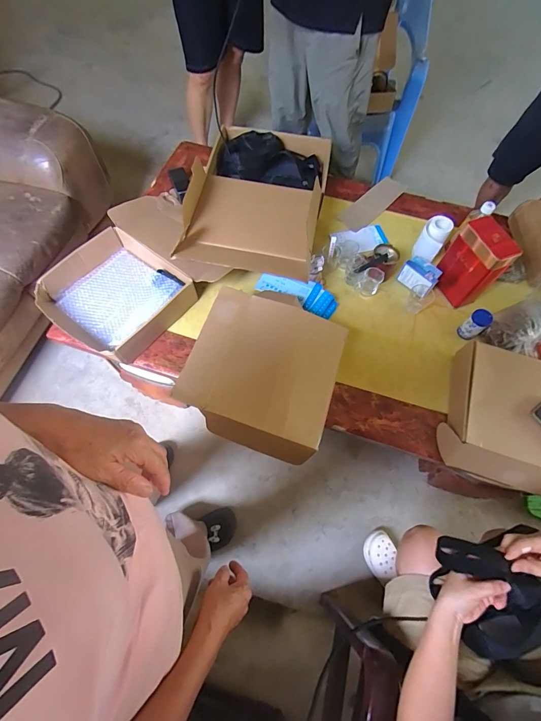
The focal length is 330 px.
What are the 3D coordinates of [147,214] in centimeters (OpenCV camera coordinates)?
(-38.2, -45.2, 103.6)

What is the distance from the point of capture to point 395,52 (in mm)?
1551

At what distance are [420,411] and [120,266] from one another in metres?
0.929

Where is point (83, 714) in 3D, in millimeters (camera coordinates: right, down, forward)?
(-94, 178, 168)

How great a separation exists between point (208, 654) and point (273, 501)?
78.0cm

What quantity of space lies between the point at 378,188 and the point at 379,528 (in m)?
1.148

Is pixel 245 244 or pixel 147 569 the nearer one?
pixel 147 569

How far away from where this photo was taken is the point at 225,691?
3.064ft

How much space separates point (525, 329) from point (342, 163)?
834mm

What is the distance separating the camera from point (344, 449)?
4.027 feet

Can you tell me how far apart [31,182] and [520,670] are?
194.3 centimetres

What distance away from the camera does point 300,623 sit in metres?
1.009

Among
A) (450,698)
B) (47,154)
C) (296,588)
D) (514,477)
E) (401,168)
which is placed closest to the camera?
(450,698)

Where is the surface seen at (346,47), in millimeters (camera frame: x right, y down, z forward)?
(208, -857, 916)

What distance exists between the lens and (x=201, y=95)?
1.478 metres

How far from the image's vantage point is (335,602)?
103.1 cm

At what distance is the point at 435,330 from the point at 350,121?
2.445 ft

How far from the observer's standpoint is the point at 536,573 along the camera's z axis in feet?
1.633

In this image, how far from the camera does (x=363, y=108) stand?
107.7 cm

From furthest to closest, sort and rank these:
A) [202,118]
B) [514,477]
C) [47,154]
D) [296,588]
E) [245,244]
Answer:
[202,118]
[47,154]
[296,588]
[245,244]
[514,477]

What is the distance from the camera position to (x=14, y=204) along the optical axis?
3.911ft

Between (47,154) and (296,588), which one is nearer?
(296,588)

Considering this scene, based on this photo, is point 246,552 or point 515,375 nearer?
point 515,375
